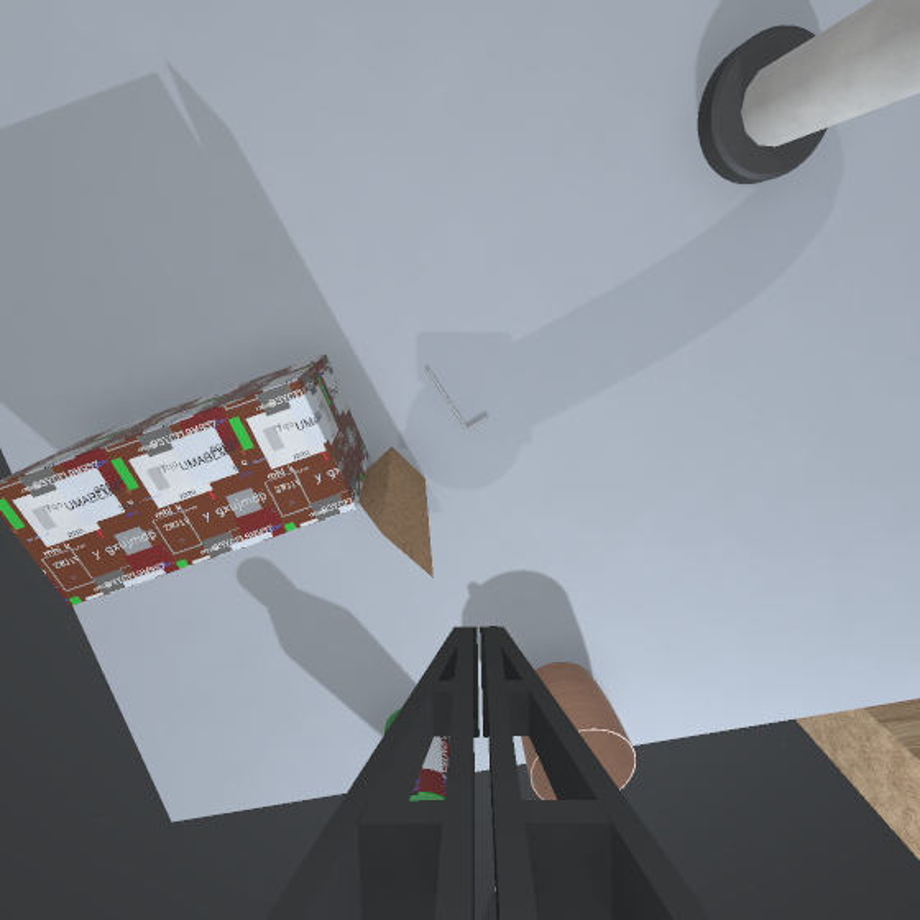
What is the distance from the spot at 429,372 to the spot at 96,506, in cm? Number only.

24

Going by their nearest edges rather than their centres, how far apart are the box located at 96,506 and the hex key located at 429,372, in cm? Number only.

7

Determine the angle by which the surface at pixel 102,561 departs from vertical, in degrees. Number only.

90

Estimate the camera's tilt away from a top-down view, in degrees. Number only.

21

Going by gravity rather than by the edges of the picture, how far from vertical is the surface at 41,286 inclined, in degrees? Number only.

90

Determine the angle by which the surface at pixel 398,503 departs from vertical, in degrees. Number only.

0

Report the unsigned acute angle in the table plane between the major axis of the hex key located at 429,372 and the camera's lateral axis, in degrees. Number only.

58

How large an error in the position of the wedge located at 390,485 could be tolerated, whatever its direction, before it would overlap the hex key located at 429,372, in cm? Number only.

5

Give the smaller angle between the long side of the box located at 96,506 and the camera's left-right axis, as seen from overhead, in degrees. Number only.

18

